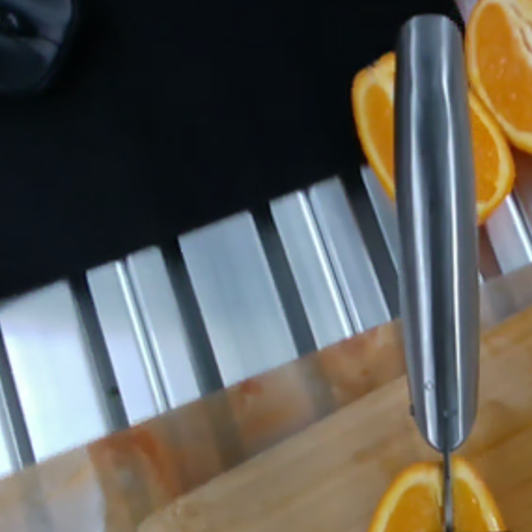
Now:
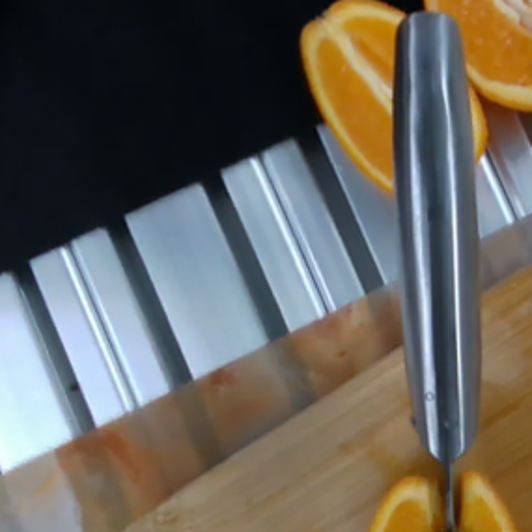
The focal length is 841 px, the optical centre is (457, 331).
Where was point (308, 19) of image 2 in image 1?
[361, 68]
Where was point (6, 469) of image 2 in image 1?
[40, 459]
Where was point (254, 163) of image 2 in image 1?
[300, 197]
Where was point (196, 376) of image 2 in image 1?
[227, 385]
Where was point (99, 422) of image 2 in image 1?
[133, 422]
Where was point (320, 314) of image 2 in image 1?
[347, 334]
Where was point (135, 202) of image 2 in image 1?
[188, 224]
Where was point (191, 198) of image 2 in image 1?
[240, 226]
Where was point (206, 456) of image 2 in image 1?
[227, 457]
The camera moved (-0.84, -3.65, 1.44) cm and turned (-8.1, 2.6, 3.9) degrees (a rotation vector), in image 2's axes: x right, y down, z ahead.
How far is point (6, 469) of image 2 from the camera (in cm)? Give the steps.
In image 1: (40, 459)
Lens distortion: small
With the camera's turn undone = (40, 459) rotated by (8.1, -2.6, -3.9) degrees = (3, 370)
Disparity in y = 370 - 469 = -99 px
Pixels from centre = 370 - 331 = 39 px
Depth = (focal length * move down - pixels from centre * move ahead) / disparity = (841 * (-3.65) - 39 * 1.44) / (-99) = (-3069.65 - 56.16) / (-99) = -3125.81 / (-99) = 31.6 cm
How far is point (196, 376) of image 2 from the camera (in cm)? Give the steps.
In image 1: (227, 385)
Lens distortion: small
With the camera's turn undone = (227, 385) rotated by (8.1, -2.6, -3.9) degrees = (186, 283)
Disparity in y = 283 - 376 = -93 px
Pixels from centre = 283 - 331 = -48 px
Depth = (focal length * move down - pixels from centre * move ahead) / disparity = (841 * (-3.65) - (-48) * 1.44) / (-93) = (-3069.65 - (-69.12)) / (-93) = -3000.53 / (-93) = 32.3 cm
